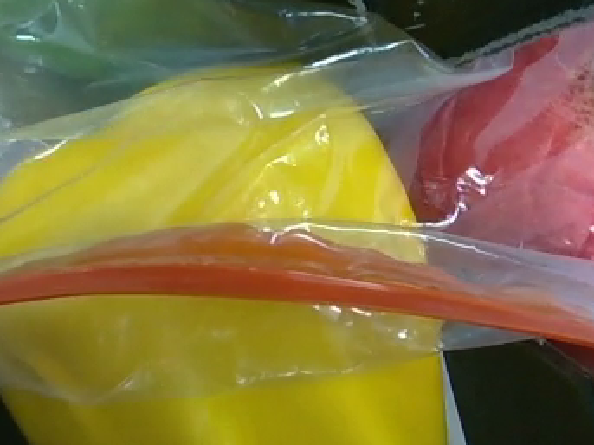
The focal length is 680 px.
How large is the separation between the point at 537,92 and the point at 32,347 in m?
0.096

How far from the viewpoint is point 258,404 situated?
0.092m

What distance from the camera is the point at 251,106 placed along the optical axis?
10.2 centimetres

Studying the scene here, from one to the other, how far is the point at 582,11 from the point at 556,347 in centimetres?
4.8

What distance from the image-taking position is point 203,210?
0.308 ft

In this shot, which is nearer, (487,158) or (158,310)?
(158,310)

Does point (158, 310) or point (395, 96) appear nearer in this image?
point (158, 310)

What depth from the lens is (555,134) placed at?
4.91 inches

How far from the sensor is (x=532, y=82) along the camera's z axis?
126mm

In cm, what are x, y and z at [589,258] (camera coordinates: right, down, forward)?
(5.2, 0.6, 12.4)

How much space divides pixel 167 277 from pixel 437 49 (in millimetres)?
60

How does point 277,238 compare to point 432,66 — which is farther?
point 432,66

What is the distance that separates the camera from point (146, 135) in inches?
3.88

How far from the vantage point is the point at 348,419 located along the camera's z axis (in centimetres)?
9.5

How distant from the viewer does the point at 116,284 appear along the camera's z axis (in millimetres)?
82

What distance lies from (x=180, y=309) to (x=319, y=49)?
5.2 centimetres

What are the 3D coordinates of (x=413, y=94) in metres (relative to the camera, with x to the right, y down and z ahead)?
(0.019, -0.021, 0.114)

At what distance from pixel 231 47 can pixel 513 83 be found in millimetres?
51

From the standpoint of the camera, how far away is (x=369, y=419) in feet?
0.316

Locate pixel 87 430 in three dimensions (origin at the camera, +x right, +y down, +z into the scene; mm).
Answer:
(-29, 29, 92)
